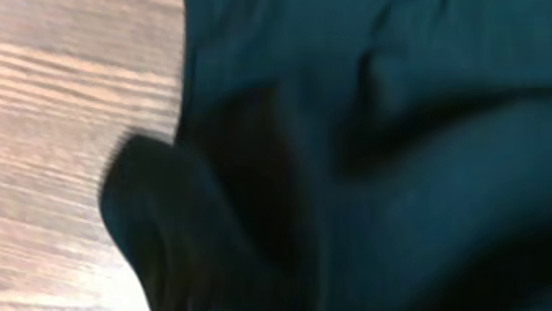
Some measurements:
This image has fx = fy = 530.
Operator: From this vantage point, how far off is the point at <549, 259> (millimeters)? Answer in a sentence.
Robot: Seen from the camera, the point at <549, 259> lies at a depth of 321 mm.
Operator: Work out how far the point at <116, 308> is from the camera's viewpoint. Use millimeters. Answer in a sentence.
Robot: The z-distance from the camera to the point at <116, 308> is 356 mm.
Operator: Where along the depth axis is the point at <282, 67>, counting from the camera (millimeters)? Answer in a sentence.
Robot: The distance from the camera to the point at <282, 67> is 307 mm.
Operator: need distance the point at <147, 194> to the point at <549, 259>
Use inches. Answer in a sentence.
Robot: The segment joining the point at <147, 194> and the point at <549, 259> has a length of 10 in.
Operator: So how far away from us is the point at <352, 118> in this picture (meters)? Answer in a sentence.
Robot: In this image, the depth of the point at <352, 118> is roughly 0.31 m.
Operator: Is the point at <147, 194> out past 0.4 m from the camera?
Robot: No
